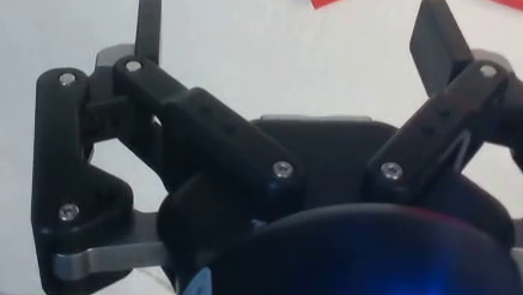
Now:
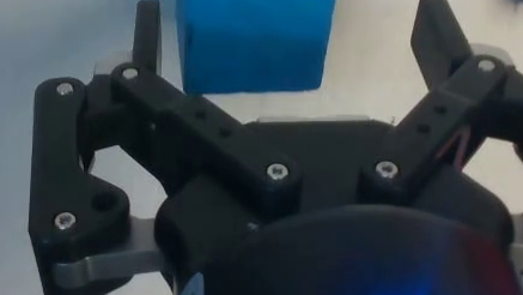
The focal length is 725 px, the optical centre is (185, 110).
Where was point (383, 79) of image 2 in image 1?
out of view
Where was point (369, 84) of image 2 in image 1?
out of view
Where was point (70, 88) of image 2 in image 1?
moved
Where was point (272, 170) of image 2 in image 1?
moved
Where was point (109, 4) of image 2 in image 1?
out of view
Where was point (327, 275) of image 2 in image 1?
on the gripper
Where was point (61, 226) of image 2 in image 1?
moved
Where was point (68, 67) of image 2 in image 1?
out of view
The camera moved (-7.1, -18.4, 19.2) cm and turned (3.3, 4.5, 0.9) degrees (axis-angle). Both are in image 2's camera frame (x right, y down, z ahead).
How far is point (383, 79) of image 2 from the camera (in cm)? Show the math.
Same point in image 1: out of view, so can't triangulate
Estimated depth ≈ 32.4 cm
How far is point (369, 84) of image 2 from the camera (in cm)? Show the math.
Same point in image 1: out of view, so can't triangulate
Estimated depth ≈ 32.6 cm
